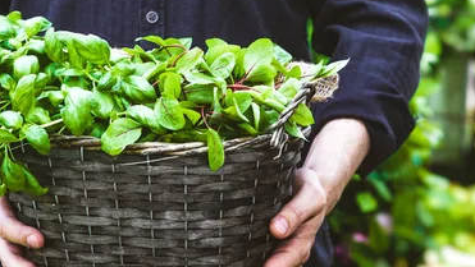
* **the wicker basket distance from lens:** 106.1 cm
